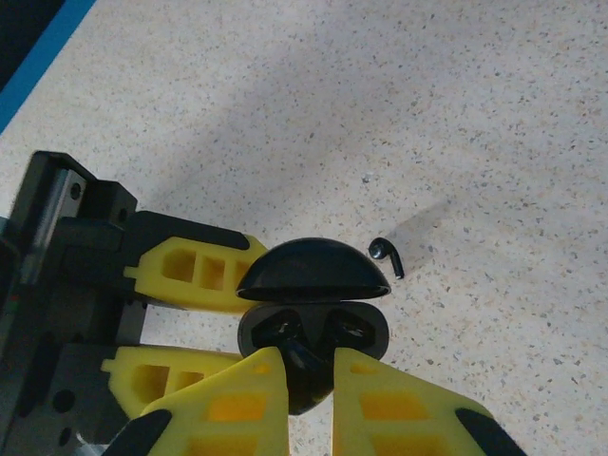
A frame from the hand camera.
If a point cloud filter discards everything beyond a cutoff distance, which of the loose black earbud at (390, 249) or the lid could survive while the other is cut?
The lid.

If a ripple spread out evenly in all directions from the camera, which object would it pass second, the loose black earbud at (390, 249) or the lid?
The loose black earbud.

